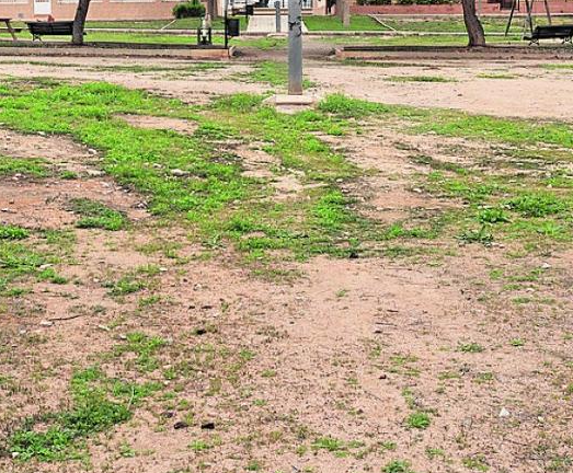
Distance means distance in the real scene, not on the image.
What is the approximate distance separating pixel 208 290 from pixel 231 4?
63518 mm

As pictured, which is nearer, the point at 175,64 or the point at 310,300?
the point at 310,300

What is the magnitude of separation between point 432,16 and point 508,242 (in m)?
54.3

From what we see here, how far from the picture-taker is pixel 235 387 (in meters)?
5.27

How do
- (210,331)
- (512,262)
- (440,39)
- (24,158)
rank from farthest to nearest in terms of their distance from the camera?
(440,39) → (24,158) → (512,262) → (210,331)

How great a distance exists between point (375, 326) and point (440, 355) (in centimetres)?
56

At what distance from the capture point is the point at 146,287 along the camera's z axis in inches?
272

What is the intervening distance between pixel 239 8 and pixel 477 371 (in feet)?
191

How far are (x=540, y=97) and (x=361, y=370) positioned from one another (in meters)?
14.2

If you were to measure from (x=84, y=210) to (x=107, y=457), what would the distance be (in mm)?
4832

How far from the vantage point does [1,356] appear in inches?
219

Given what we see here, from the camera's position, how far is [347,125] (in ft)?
48.6

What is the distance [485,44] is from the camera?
35.6 metres

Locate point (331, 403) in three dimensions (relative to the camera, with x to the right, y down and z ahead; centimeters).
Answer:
(20, 74, 505)

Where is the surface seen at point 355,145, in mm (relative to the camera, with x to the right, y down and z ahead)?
(790, -1056, 13012)

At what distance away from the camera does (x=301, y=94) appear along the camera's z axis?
1784cm

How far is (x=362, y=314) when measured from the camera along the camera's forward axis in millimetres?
6378

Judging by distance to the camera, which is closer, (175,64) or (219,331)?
(219,331)

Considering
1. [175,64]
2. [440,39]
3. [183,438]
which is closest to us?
[183,438]

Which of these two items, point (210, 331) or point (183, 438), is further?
point (210, 331)

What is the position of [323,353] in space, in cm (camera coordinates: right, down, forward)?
(18, 59, 573)

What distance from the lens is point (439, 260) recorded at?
7.62 m

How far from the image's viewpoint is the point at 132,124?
14523 mm
